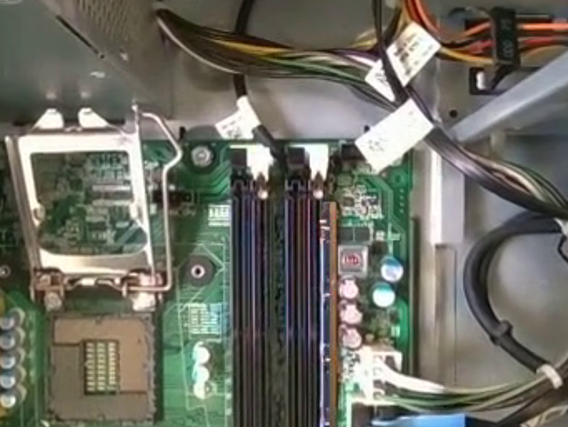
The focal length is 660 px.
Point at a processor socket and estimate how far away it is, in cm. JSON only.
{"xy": [99, 366], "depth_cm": 25.3}
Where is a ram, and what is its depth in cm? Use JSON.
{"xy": [327, 332], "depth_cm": 24.4}
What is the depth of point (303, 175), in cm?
23.7
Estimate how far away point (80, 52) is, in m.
0.161
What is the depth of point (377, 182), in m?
0.250
